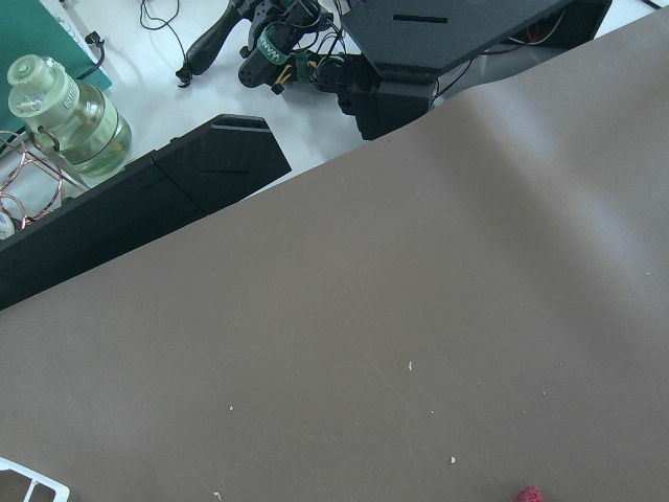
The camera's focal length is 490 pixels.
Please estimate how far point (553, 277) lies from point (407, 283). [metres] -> 0.112 m.
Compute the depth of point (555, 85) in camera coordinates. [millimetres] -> 435 mm.
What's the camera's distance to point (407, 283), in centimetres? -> 39.7 cm.
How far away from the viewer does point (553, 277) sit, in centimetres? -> 37.6 cm.
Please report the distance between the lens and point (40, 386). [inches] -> 16.9 in.
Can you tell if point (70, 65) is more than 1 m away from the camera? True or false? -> False.
